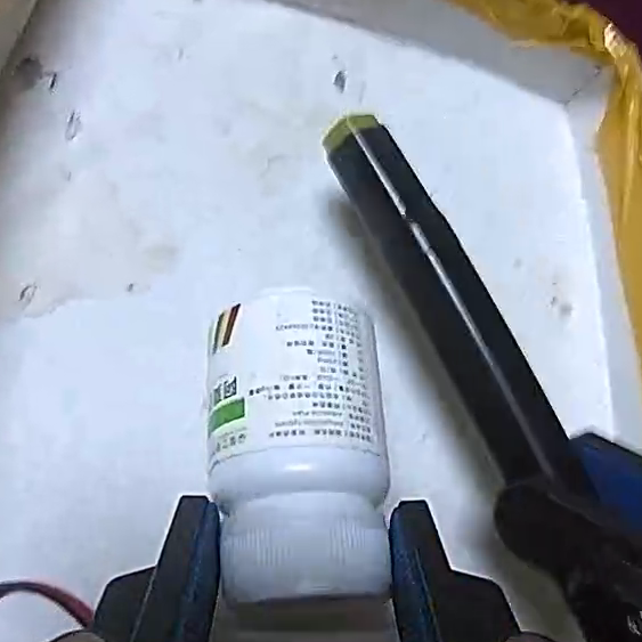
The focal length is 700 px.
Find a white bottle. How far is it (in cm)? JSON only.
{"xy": [294, 396], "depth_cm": 12.6}
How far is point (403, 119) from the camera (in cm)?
19.2
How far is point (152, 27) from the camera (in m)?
0.17
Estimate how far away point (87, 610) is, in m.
0.12
